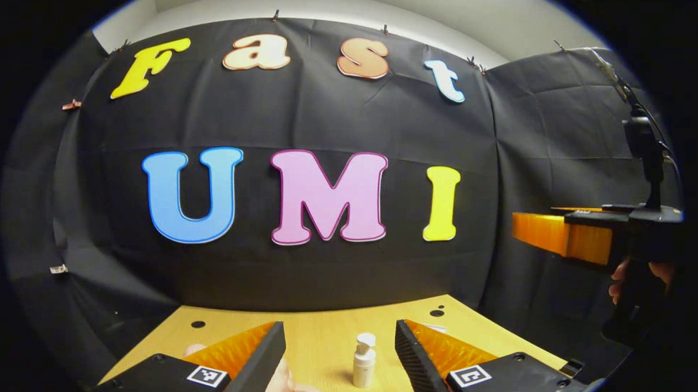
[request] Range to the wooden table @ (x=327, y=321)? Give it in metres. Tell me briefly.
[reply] It's roughly 0.645 m from the lens.
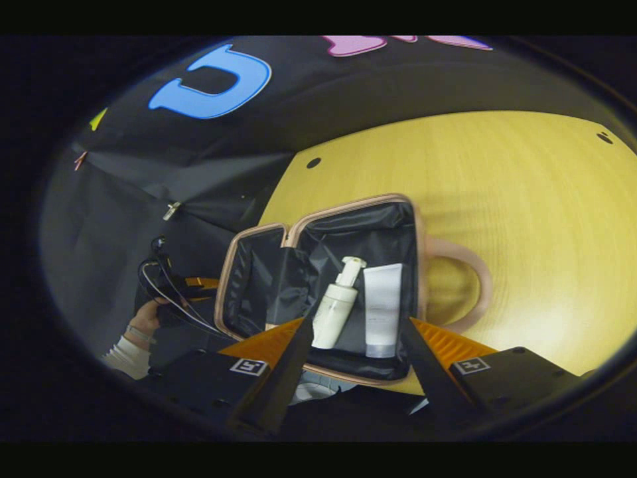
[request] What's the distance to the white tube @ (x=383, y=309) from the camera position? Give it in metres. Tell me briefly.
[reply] About 0.247 m from the camera.
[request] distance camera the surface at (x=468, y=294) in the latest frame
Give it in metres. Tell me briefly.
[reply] Close to 0.200 m.
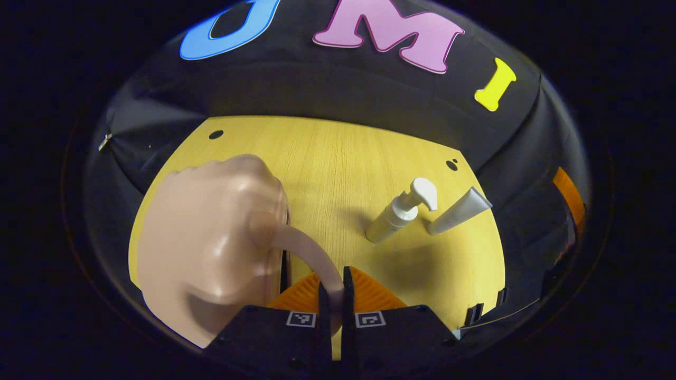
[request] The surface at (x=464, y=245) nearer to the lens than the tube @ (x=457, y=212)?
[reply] No
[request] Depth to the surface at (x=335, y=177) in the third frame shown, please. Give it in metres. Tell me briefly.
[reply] I'd say 0.400 m.
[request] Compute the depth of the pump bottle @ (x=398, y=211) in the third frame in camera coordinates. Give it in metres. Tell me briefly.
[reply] Maybe 0.226 m.
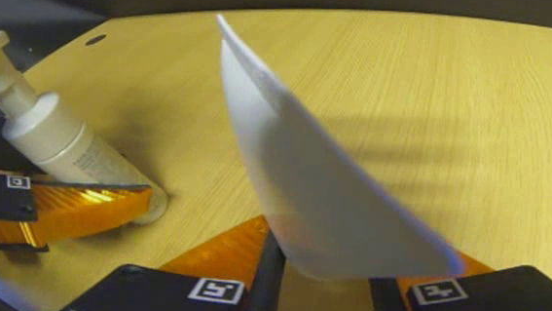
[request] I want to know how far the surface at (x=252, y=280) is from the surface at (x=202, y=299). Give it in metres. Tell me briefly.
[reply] approx 0.025 m
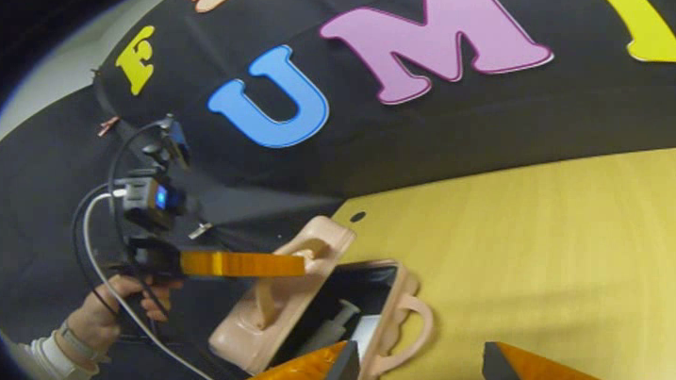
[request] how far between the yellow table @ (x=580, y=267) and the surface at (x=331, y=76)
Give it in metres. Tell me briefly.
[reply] Estimated: 0.640 m.
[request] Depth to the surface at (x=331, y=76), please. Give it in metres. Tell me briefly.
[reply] Around 0.601 m.
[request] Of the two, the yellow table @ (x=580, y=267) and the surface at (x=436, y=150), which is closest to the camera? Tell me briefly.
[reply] It's the yellow table @ (x=580, y=267).
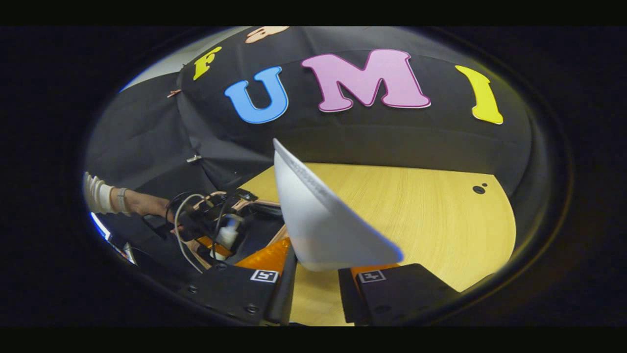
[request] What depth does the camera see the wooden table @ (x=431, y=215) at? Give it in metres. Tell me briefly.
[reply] The camera is 0.303 m from the wooden table @ (x=431, y=215).
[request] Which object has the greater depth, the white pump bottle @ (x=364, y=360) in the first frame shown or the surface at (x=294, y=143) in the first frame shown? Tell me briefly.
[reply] Looks like the surface at (x=294, y=143) in the first frame shown.
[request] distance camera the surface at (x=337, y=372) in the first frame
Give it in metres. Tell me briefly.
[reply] Maybe 0.394 m.
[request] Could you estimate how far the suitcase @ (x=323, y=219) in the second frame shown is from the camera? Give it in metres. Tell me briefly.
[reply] Roughly 0.331 m.
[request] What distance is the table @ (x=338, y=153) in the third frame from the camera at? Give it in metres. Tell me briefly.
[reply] Maybe 0.447 m.
